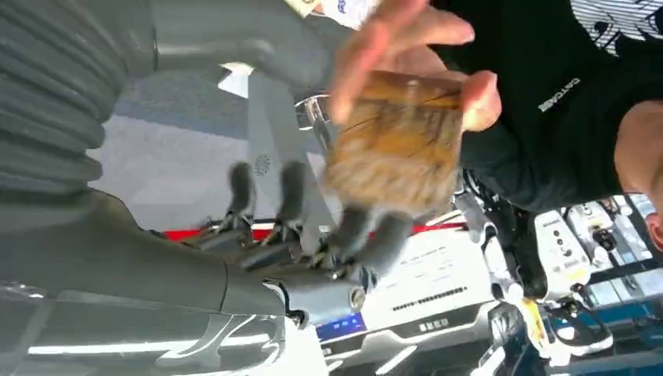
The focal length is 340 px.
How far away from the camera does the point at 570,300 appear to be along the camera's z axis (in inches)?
71.25

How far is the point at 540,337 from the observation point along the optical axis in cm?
176.2
